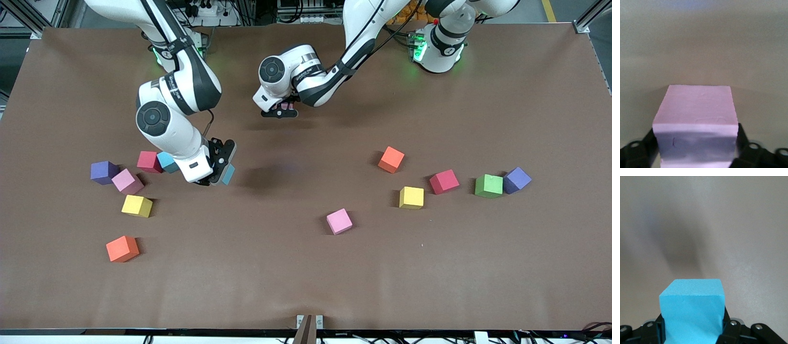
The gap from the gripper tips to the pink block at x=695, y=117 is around 2.3 inches.
